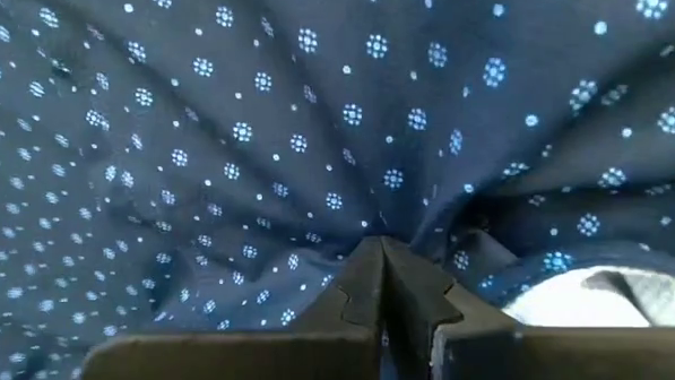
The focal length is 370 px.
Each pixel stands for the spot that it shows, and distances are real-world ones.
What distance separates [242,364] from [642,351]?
3.8cm

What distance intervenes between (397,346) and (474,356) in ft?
0.140

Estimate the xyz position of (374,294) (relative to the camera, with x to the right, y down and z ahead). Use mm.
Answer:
(7, 20, 70)

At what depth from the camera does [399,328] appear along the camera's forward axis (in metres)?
0.081

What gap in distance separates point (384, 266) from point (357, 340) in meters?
0.052

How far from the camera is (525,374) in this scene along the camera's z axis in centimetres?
3.5

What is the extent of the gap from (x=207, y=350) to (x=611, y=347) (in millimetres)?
38

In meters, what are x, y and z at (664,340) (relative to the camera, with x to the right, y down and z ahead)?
(0.031, 0.014, 0.034)

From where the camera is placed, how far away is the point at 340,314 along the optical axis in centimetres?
6.2

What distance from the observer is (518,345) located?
3.5 cm

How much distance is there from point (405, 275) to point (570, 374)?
0.044 m

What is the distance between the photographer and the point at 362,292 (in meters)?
0.070

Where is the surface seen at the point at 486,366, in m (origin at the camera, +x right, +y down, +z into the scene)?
(0.017, 0.021, 0.042)

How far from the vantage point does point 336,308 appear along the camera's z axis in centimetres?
6.5

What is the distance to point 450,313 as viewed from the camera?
0.062 meters

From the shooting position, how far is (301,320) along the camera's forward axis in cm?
6.1

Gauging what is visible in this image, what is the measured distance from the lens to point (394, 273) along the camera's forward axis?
0.271ft
